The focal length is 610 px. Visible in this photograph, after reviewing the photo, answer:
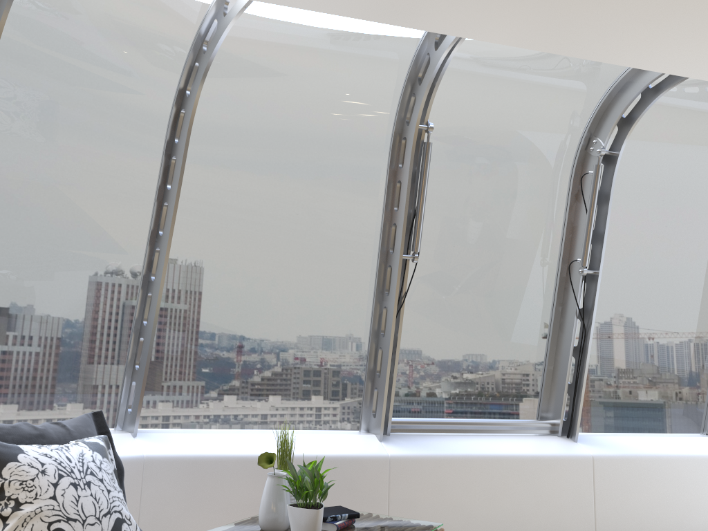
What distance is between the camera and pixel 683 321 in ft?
16.8

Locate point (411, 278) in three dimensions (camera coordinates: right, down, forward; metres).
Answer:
(0.42, 0.09, 4.50)

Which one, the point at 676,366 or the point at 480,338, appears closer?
the point at 480,338

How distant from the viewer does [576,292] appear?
4596 millimetres

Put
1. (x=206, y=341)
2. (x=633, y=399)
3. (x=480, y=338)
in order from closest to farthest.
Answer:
(x=206, y=341) → (x=480, y=338) → (x=633, y=399)

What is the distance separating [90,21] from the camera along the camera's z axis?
338 cm

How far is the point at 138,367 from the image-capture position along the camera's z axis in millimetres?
4042

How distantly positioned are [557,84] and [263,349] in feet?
9.03

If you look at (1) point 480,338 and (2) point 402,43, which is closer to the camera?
(2) point 402,43

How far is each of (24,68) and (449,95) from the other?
2.61 m

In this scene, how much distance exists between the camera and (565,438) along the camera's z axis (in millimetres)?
4690

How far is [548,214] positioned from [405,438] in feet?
6.56

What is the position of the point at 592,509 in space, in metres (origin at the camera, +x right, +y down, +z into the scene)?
(1.69, 1.73, 4.35)

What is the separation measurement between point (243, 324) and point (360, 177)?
1.31 meters

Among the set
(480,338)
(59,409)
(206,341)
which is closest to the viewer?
(59,409)

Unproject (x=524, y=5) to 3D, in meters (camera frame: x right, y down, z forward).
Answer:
(0.81, -1.24, 2.92)

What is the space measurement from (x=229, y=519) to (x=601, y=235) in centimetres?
321

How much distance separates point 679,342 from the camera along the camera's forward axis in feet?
16.8

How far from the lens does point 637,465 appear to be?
4500 millimetres

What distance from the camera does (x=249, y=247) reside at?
13.8ft

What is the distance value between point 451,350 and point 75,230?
8.95 feet

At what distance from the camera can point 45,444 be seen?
2.16 m

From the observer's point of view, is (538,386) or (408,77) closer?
(408,77)
